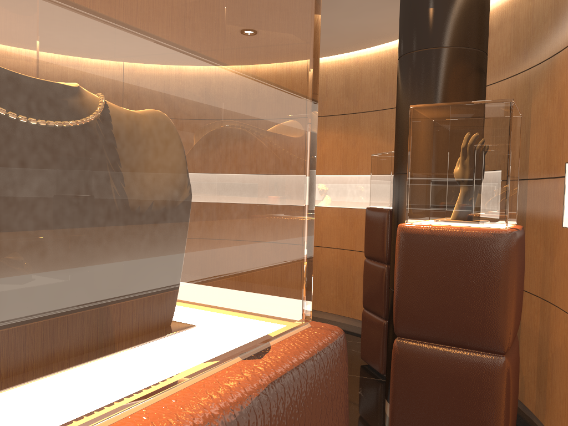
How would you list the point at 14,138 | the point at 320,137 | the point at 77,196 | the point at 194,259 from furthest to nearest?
1. the point at 320,137
2. the point at 194,259
3. the point at 77,196
4. the point at 14,138

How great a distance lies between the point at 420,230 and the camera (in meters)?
2.03

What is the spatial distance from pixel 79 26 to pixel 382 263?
4.31 meters

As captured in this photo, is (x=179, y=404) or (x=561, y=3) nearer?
(x=179, y=404)

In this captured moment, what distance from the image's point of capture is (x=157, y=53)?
0.86 feet

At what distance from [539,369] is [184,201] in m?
3.77

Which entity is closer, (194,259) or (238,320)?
(194,259)

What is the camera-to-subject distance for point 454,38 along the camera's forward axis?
323 centimetres

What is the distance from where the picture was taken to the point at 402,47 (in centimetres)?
347

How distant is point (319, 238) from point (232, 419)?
606cm

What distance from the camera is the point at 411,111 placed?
2075 millimetres

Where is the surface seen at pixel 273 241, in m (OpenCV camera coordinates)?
(-0.01, 0.02, 0.37)

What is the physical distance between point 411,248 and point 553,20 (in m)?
2.36

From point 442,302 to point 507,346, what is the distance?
0.28 meters

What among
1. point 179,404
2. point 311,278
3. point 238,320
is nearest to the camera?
point 179,404

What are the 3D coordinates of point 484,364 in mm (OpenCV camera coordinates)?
(783, 590, 1920)

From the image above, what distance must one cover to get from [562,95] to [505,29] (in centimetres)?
115

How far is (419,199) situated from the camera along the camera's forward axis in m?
2.07

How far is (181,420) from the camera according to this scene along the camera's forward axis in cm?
26

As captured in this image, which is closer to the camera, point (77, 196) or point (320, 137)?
point (77, 196)

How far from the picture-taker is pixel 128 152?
0.81 feet

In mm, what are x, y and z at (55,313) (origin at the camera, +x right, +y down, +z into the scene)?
(-100, 44, 216)

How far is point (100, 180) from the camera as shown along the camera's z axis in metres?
0.23
